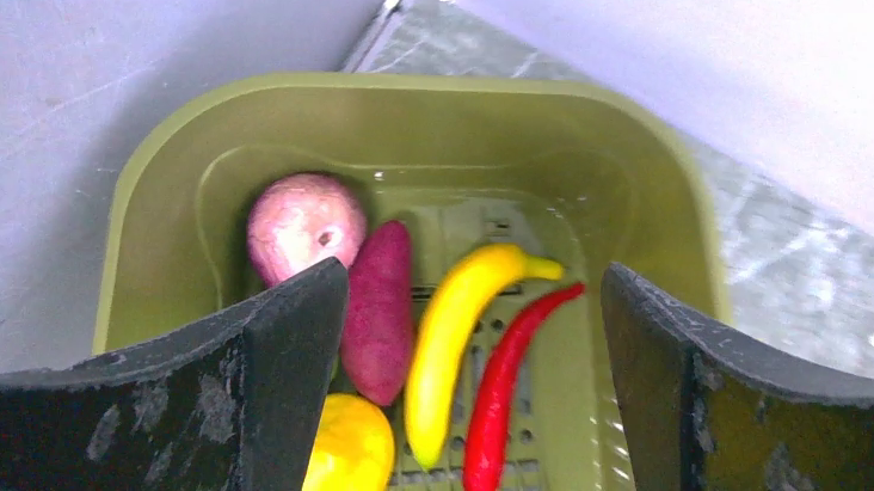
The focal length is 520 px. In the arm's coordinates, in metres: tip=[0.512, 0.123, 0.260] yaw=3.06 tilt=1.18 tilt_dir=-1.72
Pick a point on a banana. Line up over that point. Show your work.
Banana: at (499, 264)
Spot straight below the gripper: (432, 317)
Offset right in the picture ~ 0.043 m
Offset up in the picture ~ 0.037 m
Picture right, in the arm's axes = (cos(yaw), sin(yaw)) = (cos(3.06), sin(3.06)) = (-0.997, 0.082)
Picture up, in the arm's axes = (-sin(yaw), cos(yaw)) = (-0.082, -0.997)
Move = offset right * picture right + offset up * picture up = 0.043 * (-0.997, 0.082) + 0.037 * (-0.082, -0.997) = (-0.046, -0.033) m
Target = tip + move = (0.512, 0.123) + (-0.046, -0.033) = (0.466, 0.090) m
Length of the move = sqrt((-0.046)**2 + (-0.033)**2) = 0.057 m
Lined up before moving (within 0.02 m)? 0.057 >= 0.02, so no
